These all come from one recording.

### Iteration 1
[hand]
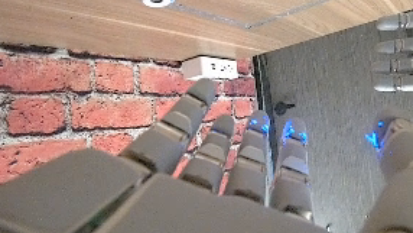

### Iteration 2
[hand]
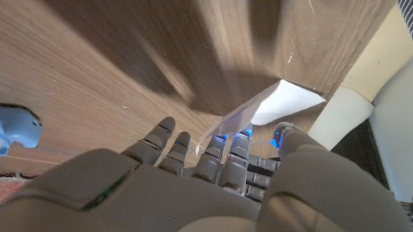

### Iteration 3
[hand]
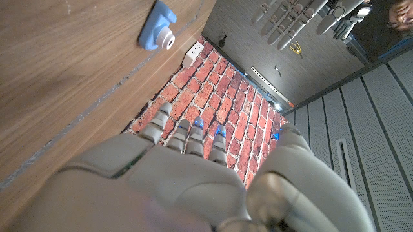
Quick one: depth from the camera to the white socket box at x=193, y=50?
approximately 0.736m
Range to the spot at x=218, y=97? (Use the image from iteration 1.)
approximately 0.951m
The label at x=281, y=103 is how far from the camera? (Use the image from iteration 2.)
approximately 0.239m
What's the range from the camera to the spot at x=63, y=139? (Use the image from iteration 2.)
approximately 0.316m
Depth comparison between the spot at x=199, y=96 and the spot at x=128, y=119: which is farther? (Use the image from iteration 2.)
the spot at x=128, y=119
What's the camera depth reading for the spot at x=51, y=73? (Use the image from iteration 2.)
approximately 0.168m
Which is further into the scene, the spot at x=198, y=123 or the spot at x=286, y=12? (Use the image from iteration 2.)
the spot at x=198, y=123
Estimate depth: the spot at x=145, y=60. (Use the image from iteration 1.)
approximately 0.794m
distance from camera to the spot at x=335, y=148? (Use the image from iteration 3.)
approximately 1.392m
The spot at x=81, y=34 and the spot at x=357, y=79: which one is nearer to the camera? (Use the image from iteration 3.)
the spot at x=81, y=34
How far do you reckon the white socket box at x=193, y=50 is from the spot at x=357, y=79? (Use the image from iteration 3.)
approximately 1.958m
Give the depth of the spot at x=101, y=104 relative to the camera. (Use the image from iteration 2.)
approximately 0.221m
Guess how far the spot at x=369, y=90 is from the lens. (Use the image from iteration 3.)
approximately 1.441m
